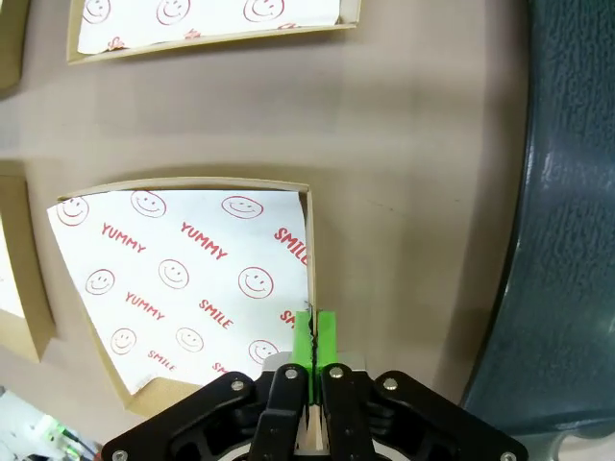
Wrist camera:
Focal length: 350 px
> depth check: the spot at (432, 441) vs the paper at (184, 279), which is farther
the paper at (184, 279)
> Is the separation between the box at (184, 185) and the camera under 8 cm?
no
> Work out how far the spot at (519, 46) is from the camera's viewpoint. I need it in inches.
~4.5 in
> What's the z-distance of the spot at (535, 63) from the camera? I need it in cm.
~10.9 cm
